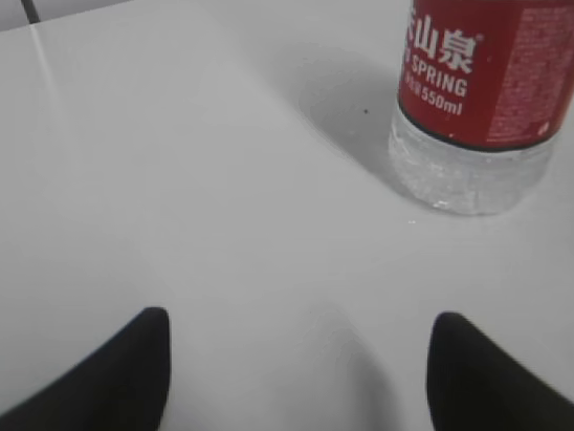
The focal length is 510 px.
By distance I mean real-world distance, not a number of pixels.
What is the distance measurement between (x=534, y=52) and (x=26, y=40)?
11.29 inches

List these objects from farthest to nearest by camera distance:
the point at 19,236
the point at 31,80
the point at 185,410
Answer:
the point at 31,80 → the point at 19,236 → the point at 185,410

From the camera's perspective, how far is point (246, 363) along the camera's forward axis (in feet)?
0.47

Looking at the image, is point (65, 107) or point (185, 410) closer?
point (185, 410)

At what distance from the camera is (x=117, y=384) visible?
0.10m

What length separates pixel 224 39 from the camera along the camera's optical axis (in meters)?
0.30

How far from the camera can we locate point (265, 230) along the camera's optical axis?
0.18 meters

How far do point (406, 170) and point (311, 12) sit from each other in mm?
181

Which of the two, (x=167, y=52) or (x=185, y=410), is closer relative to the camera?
(x=185, y=410)

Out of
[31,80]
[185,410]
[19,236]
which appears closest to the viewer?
[185,410]

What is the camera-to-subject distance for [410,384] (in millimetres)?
137

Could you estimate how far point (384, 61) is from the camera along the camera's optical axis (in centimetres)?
26.8

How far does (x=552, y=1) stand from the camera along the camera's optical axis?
0.12 meters

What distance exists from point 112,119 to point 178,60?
60 millimetres

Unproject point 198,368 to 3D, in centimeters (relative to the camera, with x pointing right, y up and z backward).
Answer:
(-2.4, -4.2, -14.4)

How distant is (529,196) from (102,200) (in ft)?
0.53

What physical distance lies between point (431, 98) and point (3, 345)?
0.476 ft

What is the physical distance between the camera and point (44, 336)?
15.6 centimetres

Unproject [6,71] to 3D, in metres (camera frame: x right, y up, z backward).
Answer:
(-0.150, 0.077, -0.280)

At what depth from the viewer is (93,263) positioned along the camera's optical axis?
0.576ft

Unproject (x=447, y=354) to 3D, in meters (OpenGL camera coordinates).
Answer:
(0.034, -0.030, -0.110)

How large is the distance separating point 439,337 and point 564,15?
84 millimetres
